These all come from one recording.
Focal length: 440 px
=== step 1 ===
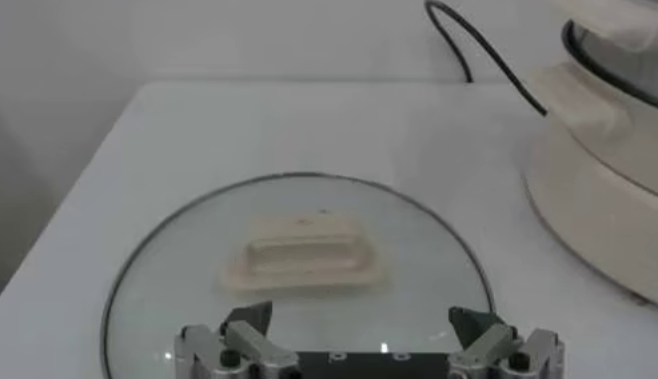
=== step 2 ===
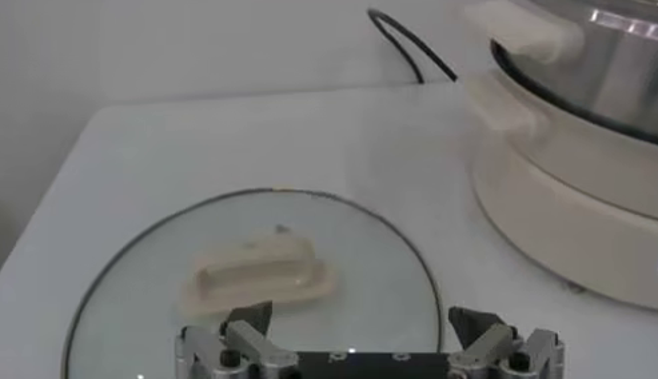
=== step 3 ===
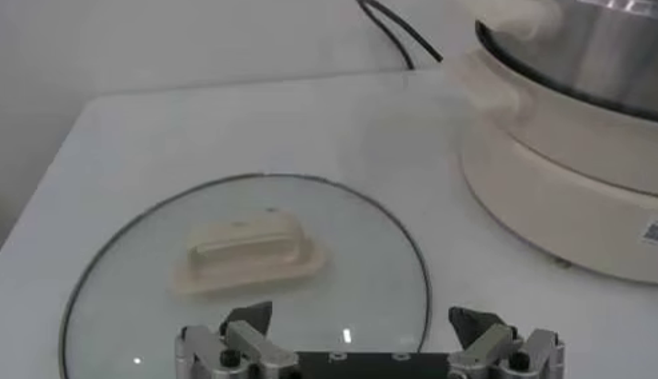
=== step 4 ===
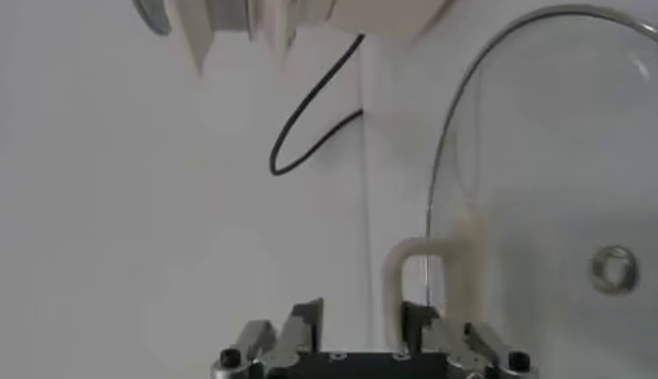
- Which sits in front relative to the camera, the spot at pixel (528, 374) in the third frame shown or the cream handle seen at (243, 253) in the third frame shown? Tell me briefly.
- The spot at pixel (528, 374) in the third frame shown is nearer.
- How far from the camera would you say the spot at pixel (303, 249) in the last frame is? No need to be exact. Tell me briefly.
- That's 57 centimeters.
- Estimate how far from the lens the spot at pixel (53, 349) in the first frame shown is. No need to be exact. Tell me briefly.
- Roughly 30 centimeters.
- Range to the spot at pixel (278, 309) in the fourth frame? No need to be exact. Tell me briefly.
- I'd estimate 56 centimeters.
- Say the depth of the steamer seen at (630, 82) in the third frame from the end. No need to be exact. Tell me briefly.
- 27 centimeters, roughly.
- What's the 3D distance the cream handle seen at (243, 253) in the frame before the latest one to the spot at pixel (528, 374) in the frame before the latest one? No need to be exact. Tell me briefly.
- Around 23 centimeters, point to point.
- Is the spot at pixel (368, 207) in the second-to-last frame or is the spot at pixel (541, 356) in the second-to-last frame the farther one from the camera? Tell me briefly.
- The spot at pixel (368, 207) in the second-to-last frame sits farther back.
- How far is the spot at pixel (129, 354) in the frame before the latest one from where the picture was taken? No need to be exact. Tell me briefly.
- Depth: 31 centimeters.
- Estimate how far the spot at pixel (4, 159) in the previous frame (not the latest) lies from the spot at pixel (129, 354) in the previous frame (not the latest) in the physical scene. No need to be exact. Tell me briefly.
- That's roughly 49 centimeters.
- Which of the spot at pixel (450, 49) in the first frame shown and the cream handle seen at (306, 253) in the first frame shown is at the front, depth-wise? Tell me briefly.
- The cream handle seen at (306, 253) in the first frame shown.
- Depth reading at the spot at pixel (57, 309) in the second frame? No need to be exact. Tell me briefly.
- About 36 centimeters.
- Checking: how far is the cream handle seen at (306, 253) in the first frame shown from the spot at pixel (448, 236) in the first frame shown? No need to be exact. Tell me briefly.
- Roughly 14 centimeters.
